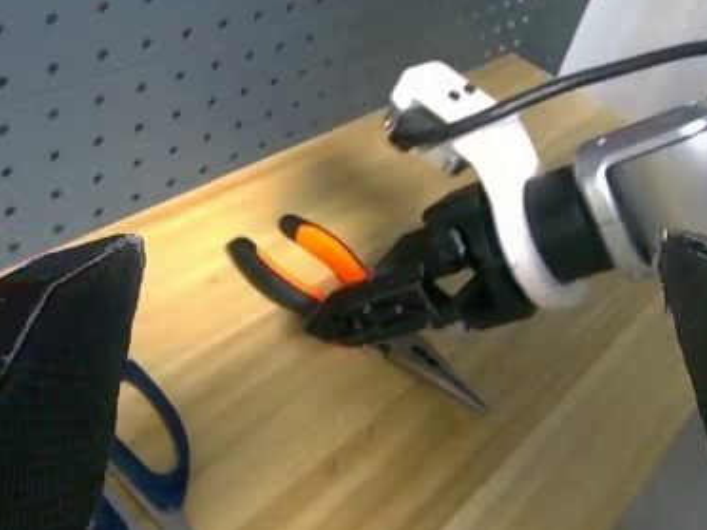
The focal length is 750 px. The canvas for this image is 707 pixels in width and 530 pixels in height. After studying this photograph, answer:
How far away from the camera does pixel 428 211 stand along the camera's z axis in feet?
1.18

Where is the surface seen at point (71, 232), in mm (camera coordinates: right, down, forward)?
(-151, -18, 395)

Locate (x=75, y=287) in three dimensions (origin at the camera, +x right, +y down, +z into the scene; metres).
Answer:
(-0.030, 0.002, 0.081)

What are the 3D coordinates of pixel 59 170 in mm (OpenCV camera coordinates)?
(-146, -47, 365)

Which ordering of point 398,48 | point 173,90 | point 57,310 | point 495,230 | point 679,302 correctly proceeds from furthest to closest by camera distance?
point 398,48 > point 173,90 > point 495,230 > point 679,302 > point 57,310

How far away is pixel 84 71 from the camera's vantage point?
0.34 m

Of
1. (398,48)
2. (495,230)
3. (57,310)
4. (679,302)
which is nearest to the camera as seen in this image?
(57,310)

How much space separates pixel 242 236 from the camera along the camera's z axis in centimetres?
42.3

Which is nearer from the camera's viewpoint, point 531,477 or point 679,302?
point 679,302

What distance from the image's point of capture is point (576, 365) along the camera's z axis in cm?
43.6

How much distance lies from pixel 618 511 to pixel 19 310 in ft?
1.19

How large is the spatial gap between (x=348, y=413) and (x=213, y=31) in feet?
0.68

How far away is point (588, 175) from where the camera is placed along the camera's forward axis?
30.1cm

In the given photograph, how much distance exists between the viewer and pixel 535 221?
32.1 cm

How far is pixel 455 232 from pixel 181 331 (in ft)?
0.49

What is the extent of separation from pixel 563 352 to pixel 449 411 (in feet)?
0.30

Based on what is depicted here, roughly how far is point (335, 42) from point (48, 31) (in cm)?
20.5

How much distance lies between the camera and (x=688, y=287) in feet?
0.32

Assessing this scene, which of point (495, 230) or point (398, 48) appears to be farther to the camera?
point (398, 48)

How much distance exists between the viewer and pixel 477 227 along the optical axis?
335 millimetres

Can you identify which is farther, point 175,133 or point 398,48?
point 398,48

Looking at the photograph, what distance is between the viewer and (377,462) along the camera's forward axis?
1.187 feet

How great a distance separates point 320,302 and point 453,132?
0.13 meters
